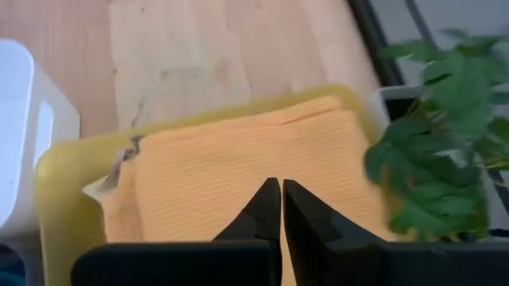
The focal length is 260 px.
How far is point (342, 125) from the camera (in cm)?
18.7
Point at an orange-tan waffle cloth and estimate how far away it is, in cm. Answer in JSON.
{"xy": [199, 171], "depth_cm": 17.6}
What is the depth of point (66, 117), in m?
0.228
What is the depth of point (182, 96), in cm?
27.6
